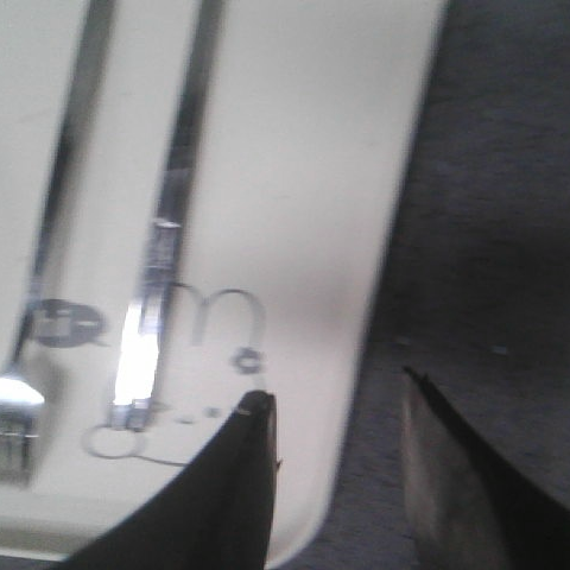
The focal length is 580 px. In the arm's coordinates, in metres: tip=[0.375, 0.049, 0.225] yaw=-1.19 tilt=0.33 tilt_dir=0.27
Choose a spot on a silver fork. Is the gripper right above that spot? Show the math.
Silver fork: pixel (6, 406)
Where the gripper would land: (332, 345)
Offset right in the picture ≈ -0.117 m
Offset up in the picture ≈ -0.017 m
Picture right, in the arm's axes = (cos(yaw), sin(yaw)) = (cos(-1.19), sin(-1.19)) = (0.372, -0.928)
Picture up, in the arm's axes = (-sin(yaw), cos(yaw)) = (0.928, 0.372)
Move = offset right × picture right + offset up × picture up = -0.117 × (0.372, -0.928) + (-0.017) × (0.928, 0.372) = (-0.059, 0.102) m
New position = tip + move = (0.375, 0.049) + (-0.059, 0.102) = (0.316, 0.151) m
Length of the move = √((-0.059)² + 0.102²) = 0.118 m
Lined up (within 0.02 m)? 0.118 ≥ 0.02, so no
